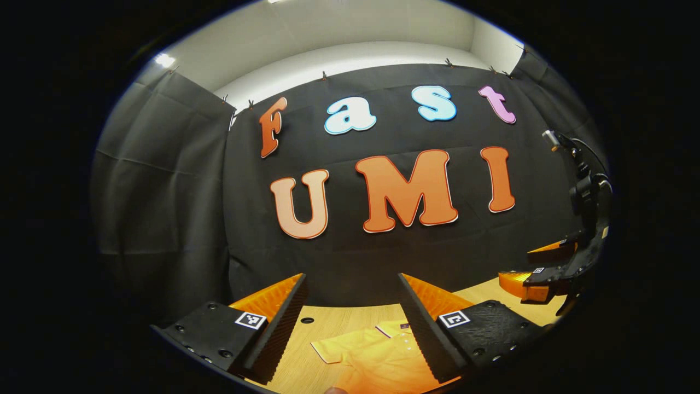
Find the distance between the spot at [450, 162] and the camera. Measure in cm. That's 61.6 centimeters.
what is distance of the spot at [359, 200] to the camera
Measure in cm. The depth is 68.0 centimeters.
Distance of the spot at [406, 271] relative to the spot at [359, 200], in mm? 384 millimeters
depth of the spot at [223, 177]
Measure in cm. Its depth is about 81.3 centimeters.
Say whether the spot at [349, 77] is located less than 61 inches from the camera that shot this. Yes
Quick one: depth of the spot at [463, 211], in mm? Roughly 609 millimeters from the viewpoint.
